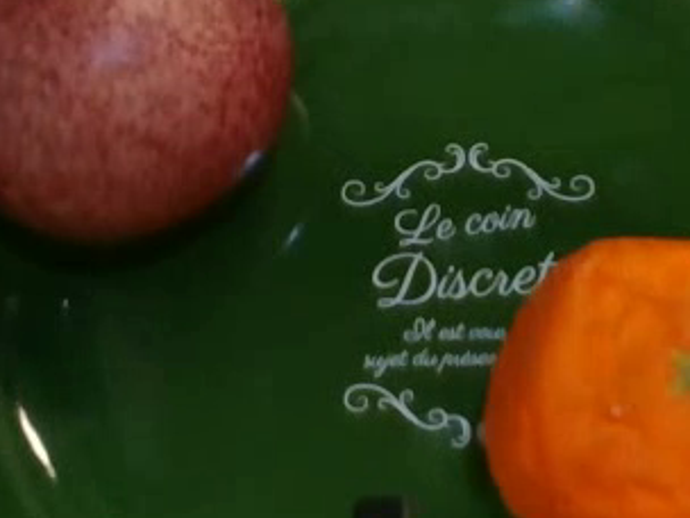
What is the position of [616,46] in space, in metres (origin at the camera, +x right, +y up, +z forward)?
(0.060, 0.047, 0.300)

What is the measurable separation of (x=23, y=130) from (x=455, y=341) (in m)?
0.097

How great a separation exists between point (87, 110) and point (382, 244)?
0.074 metres

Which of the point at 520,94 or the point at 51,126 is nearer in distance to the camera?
the point at 51,126

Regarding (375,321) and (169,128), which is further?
(375,321)

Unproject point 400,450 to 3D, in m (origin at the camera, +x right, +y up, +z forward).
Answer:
(0.011, -0.040, 0.283)

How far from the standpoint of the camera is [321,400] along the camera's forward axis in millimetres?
287

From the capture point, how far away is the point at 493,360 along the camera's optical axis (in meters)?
0.286

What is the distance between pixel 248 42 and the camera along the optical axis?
0.259 m

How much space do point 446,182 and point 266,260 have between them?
42mm

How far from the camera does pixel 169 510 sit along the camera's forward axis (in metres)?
0.282

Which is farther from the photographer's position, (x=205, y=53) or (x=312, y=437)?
(x=312, y=437)

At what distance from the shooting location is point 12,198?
261 mm

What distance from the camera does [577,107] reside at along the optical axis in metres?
0.298

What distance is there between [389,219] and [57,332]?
0.073 metres

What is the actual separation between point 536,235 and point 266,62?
0.070 m

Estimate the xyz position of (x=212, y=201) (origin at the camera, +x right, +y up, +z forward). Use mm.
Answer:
(-26, 11, 276)

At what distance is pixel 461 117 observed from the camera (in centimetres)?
29.9

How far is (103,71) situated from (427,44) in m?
0.084

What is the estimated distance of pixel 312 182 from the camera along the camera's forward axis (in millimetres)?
298

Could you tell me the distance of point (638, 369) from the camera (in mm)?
236
